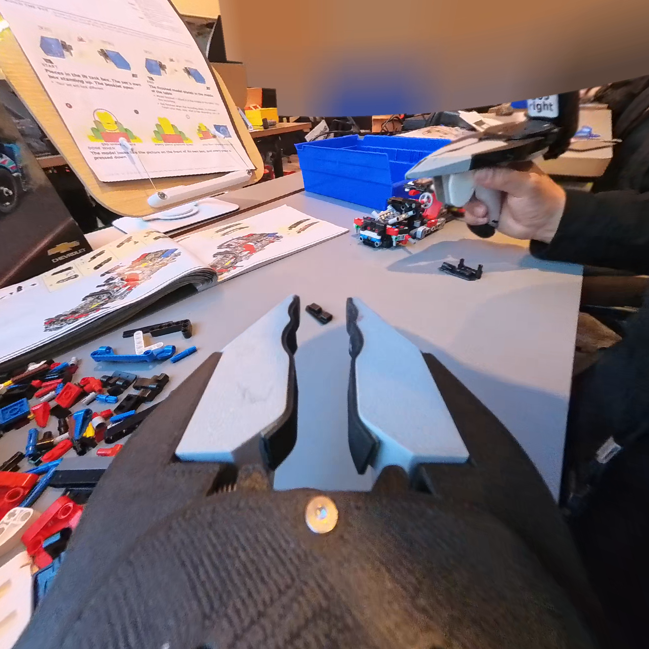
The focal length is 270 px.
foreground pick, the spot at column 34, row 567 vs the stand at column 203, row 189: The spot at column 34, row 567.
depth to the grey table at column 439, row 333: 26.5cm.
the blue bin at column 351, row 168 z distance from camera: 55.2cm.
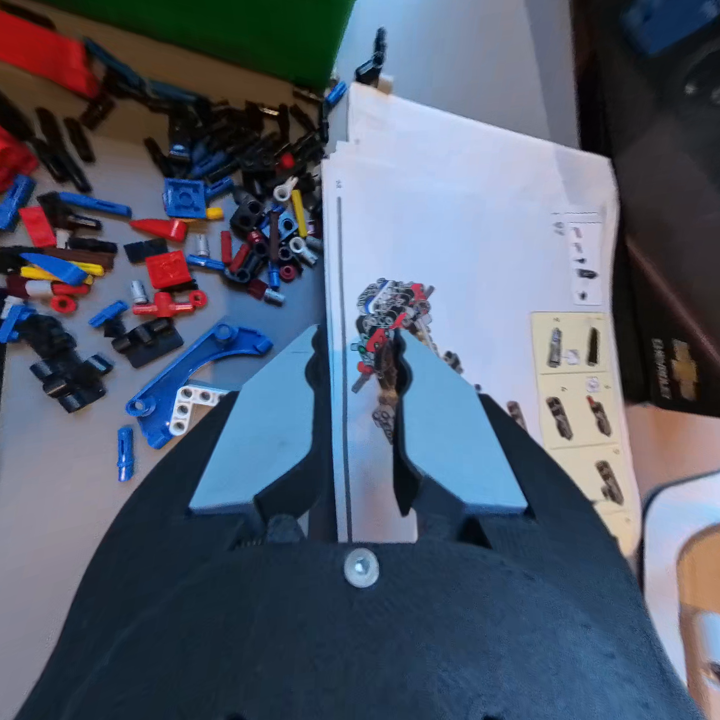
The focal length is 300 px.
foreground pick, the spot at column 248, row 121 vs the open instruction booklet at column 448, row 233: The spot at column 248, row 121.
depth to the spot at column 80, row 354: 13.5cm.
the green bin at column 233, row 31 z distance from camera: 13.0cm.
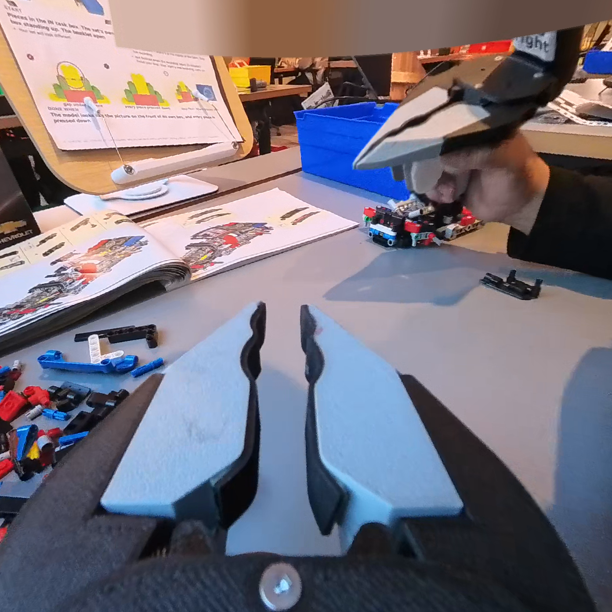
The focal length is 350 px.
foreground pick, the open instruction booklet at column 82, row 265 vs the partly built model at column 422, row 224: The open instruction booklet.
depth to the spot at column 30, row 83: 40.3cm.
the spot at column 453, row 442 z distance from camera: 7.5cm.
